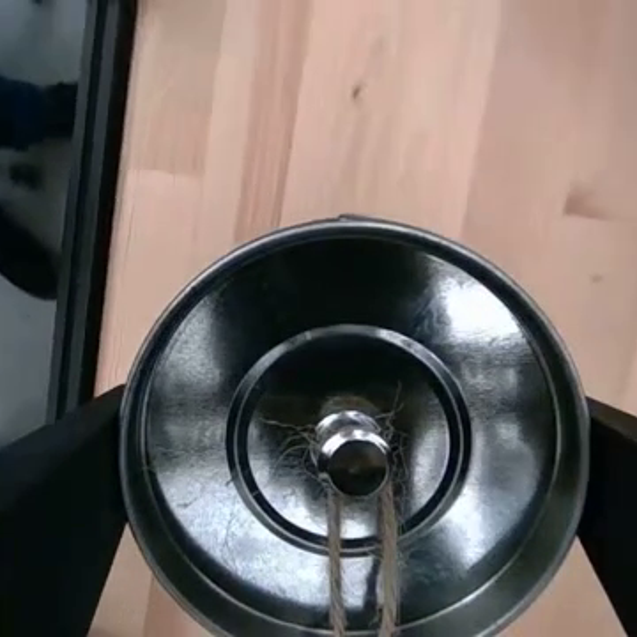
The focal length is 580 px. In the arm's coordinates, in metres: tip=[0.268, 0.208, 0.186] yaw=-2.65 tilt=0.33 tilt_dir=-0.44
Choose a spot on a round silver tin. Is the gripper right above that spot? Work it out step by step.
Round silver tin: pixel (349, 354)
Where the gripper would land: (351, 413)
Gap right in the image: about 0.001 m
Gap up in the image: about 0.014 m
Image right, in the arm's axes = (cos(yaw), sin(yaw)) = (cos(-2.65), sin(-2.65)) = (-0.882, -0.472)
Image up, in the arm's axes = (-sin(yaw), cos(yaw)) = (0.472, -0.882)
Move = gap right * image right + gap up * image up = 0.001 * (-0.882, -0.472) + 0.014 * (0.472, -0.882) = (0.006, -0.013) m
Target = tip + move = (0.268, 0.208) + (0.006, -0.013) = (0.274, 0.195) m
Length of the move = sqrt(0.006^2 + (-0.013)^2) = 0.014 m
Lined up (within 0.02 m)? 0.014 < 0.02, so yes
